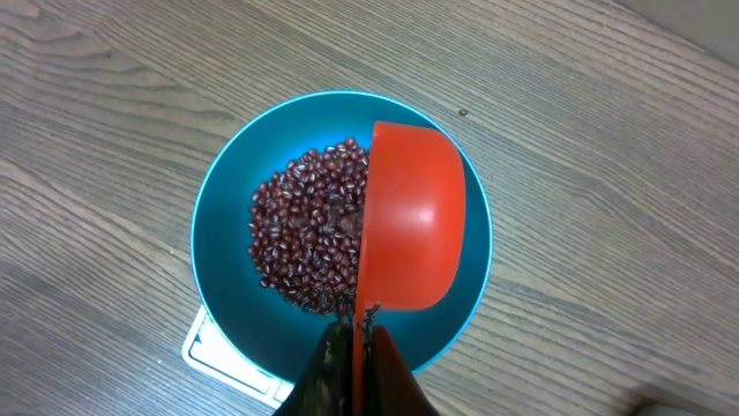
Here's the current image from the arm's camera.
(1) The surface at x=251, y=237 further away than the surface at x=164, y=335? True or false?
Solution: false
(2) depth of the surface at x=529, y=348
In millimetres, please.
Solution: 306
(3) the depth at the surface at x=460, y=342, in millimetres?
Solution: 305
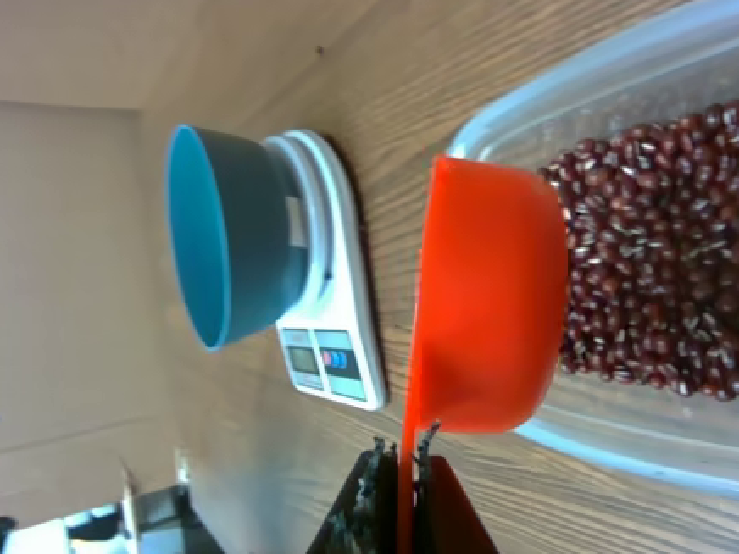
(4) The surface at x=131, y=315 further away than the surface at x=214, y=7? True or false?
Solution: true
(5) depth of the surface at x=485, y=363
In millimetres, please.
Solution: 102
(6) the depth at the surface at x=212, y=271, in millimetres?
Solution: 494
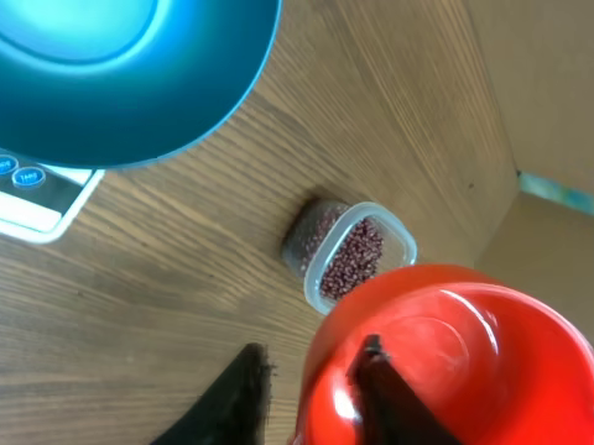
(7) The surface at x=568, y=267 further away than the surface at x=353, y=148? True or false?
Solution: true
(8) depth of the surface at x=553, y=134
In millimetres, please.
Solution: 596
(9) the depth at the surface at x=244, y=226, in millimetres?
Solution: 382
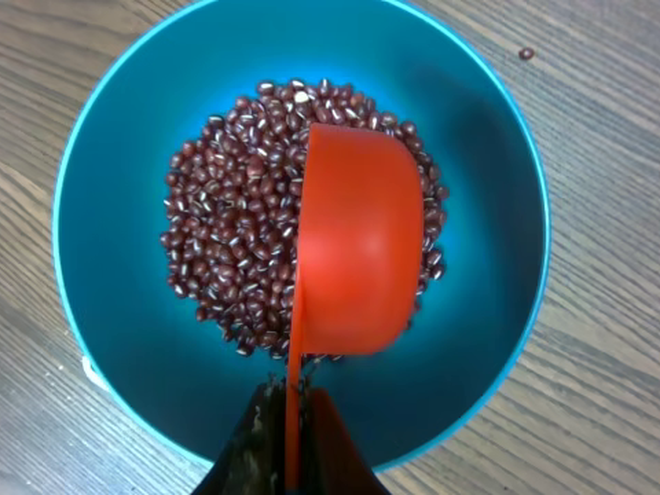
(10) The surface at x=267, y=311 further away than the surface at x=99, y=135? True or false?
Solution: true
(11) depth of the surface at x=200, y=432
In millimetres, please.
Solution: 161
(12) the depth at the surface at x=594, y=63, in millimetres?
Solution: 231
